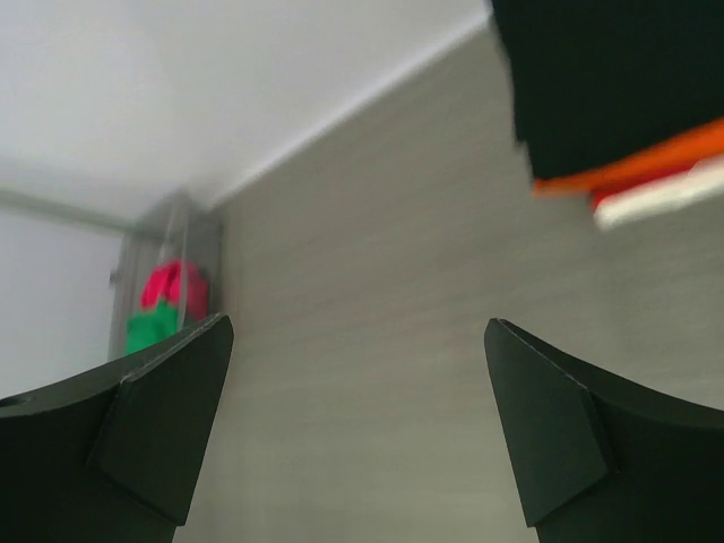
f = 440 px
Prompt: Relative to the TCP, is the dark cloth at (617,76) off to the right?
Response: Yes

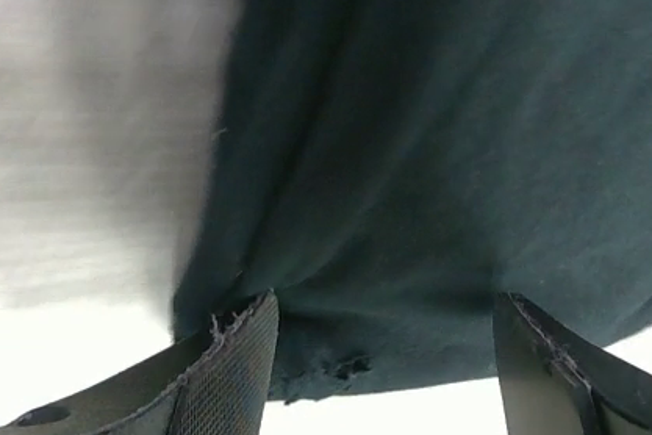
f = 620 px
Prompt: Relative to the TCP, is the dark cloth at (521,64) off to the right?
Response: Yes

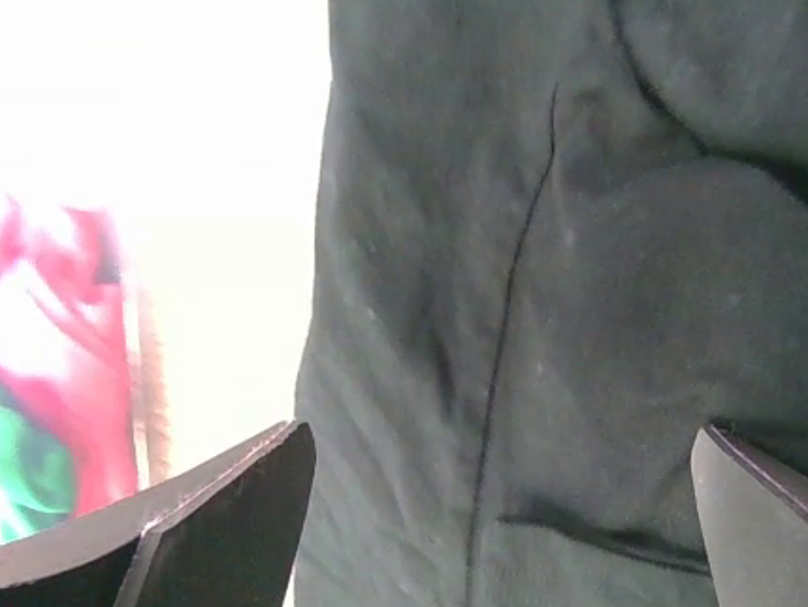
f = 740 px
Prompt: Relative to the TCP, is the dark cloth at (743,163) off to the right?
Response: Yes

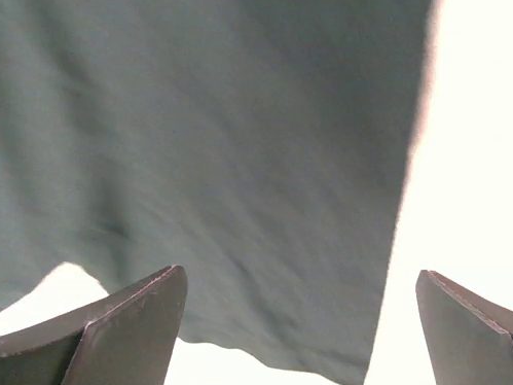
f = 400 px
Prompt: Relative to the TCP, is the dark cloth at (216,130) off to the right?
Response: No

